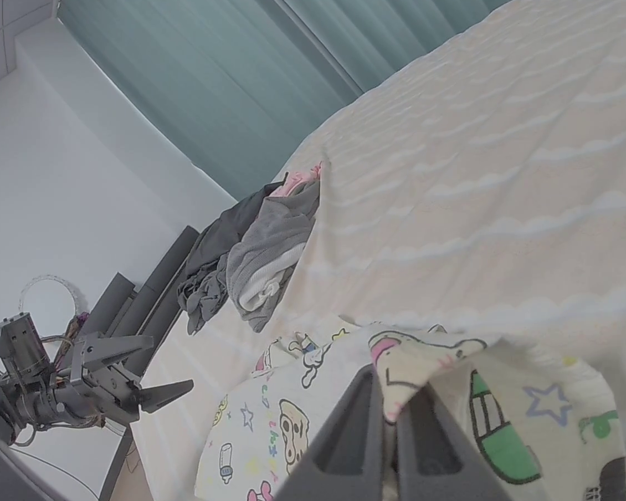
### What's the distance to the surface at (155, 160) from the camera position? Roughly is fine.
7 ft

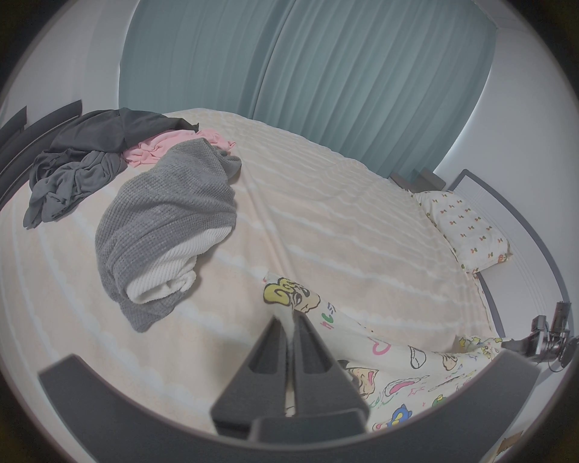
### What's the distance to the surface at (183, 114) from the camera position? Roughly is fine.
2 ft

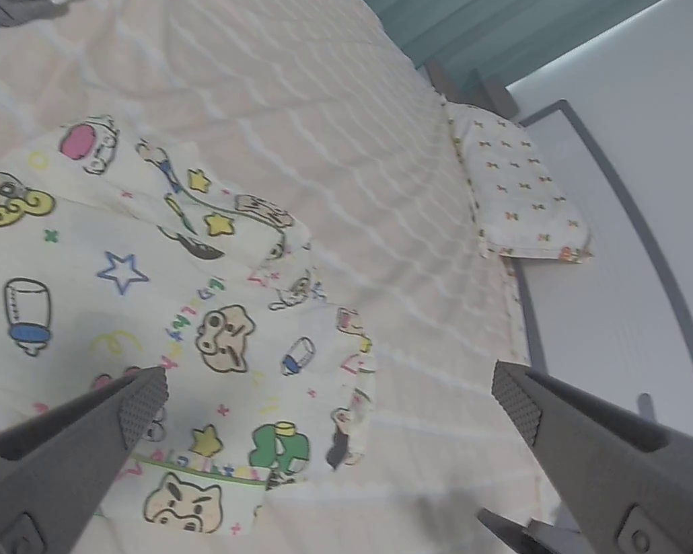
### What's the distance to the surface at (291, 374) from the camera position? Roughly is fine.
1 ft

